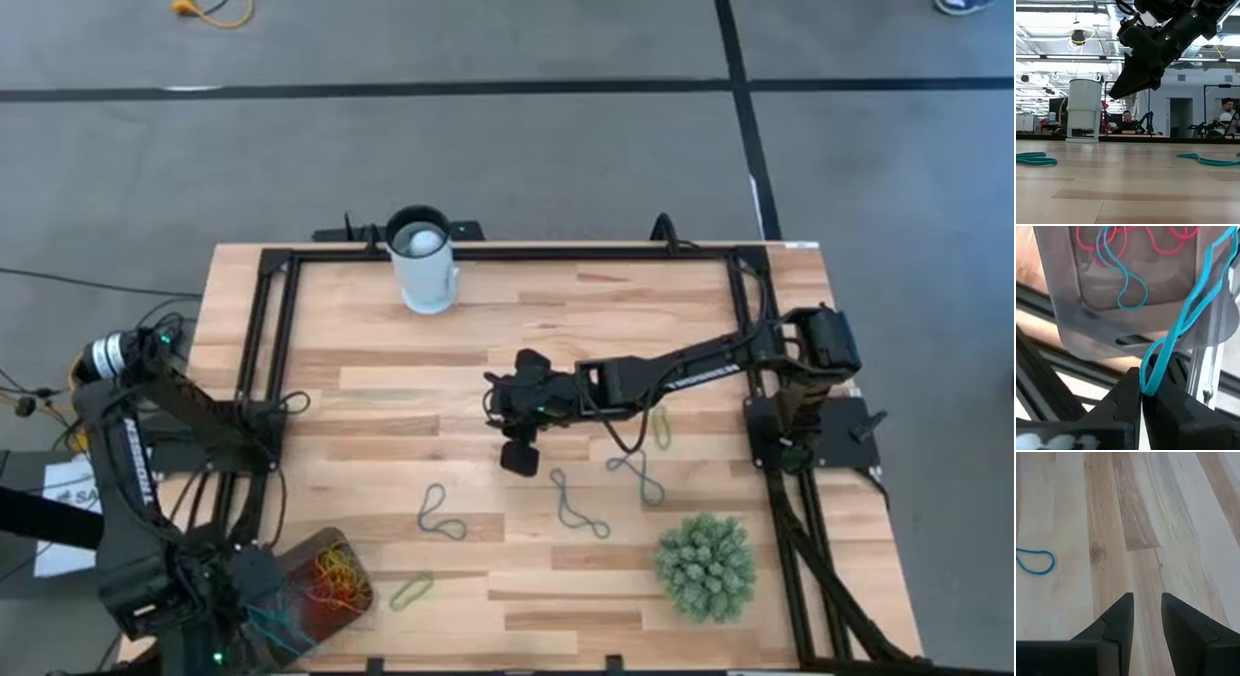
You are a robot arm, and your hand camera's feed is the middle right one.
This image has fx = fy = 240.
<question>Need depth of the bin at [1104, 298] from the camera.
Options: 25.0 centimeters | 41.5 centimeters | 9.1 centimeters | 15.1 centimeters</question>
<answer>25.0 centimeters</answer>
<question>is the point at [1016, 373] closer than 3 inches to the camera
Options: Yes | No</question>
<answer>No</answer>
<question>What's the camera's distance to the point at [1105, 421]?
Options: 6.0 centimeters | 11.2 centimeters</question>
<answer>6.0 centimeters</answer>
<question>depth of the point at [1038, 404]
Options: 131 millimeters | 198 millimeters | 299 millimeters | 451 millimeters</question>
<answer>131 millimeters</answer>
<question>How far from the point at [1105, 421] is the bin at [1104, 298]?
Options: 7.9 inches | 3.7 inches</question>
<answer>7.9 inches</answer>
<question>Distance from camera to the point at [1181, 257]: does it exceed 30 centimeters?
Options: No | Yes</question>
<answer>No</answer>
